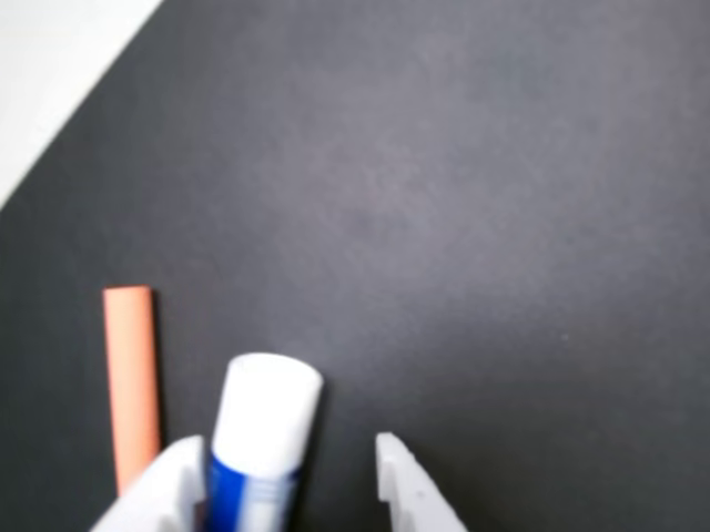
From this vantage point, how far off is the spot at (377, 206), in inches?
3.3 in
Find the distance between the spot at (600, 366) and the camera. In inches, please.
2.9 in
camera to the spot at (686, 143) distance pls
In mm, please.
71 mm
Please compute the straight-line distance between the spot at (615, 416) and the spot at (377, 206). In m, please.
0.062 m
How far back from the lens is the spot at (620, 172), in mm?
73 mm
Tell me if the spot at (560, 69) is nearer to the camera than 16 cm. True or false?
true
